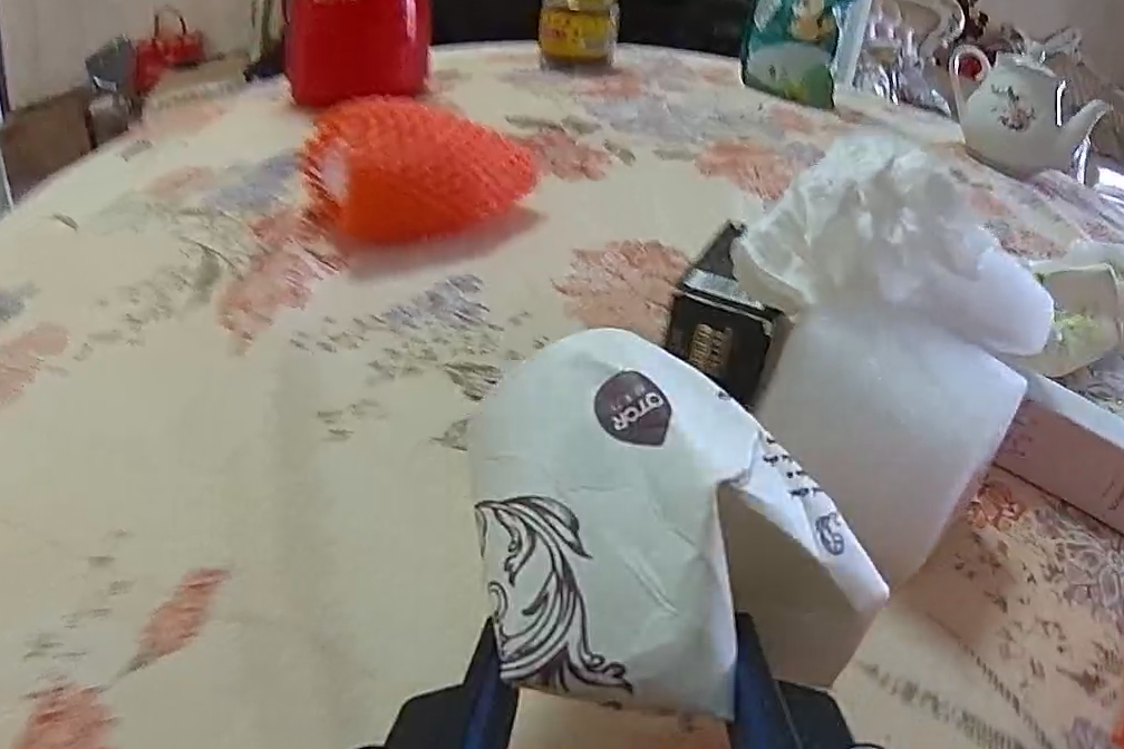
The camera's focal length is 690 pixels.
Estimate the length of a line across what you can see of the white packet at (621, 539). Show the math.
True size ≈ 6.1 cm
Opposite edges: (487, 399), (734, 657)
Apparent size = √((734 − 487)² + (657 − 399)²) = 357 px
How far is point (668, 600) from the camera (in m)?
0.101
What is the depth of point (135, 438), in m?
0.202
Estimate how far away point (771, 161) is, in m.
0.510
